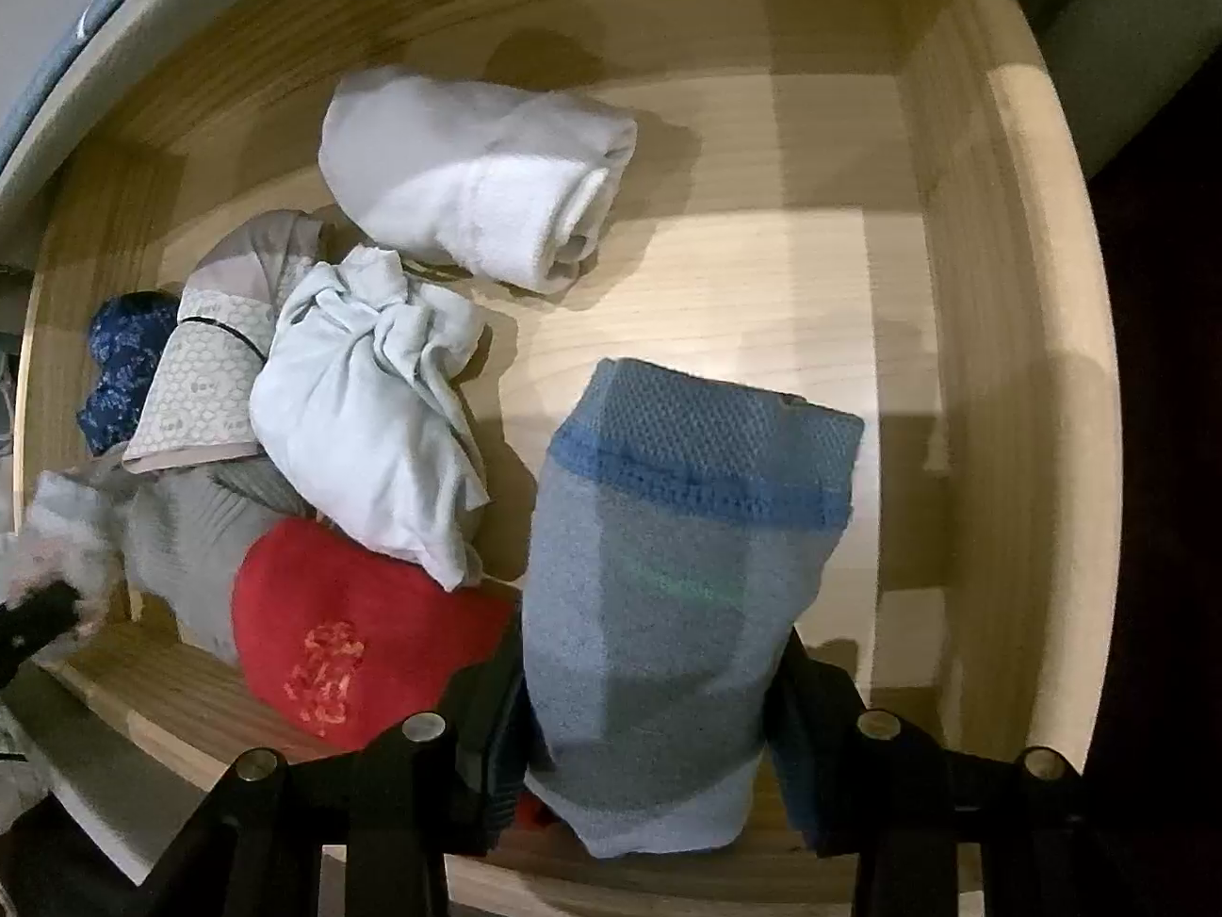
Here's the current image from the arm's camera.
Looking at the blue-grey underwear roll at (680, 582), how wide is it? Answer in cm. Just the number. 4.1
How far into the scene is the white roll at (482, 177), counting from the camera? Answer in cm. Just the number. 12.7
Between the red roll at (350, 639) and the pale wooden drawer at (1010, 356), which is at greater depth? red roll
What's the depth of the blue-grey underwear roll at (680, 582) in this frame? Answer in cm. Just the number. 7.9
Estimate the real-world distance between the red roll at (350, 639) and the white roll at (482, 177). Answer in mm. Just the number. 121
